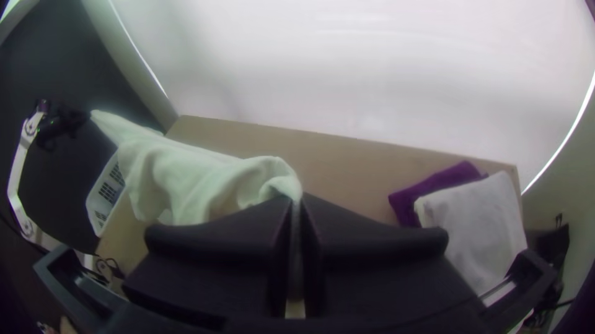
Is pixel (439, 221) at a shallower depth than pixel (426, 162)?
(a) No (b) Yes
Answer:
b
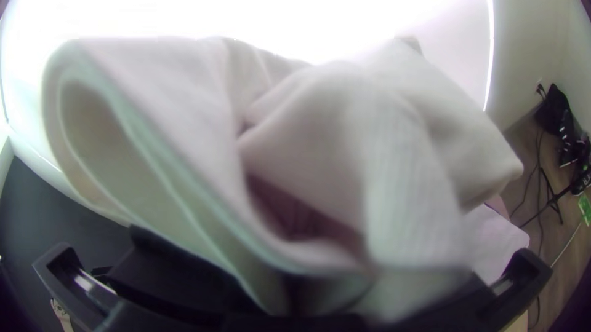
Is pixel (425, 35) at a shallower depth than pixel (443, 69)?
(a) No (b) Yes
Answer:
b
